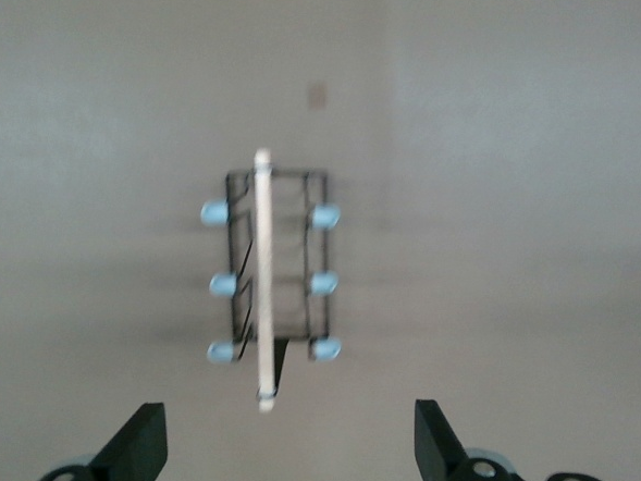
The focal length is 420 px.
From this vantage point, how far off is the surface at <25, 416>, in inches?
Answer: 23.5 in
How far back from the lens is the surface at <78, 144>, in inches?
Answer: 21.7 in
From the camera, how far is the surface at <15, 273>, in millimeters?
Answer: 571 mm
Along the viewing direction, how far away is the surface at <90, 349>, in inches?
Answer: 23.1 in
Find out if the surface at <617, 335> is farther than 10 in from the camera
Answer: Yes
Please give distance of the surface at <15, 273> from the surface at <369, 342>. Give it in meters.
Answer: 0.497 m
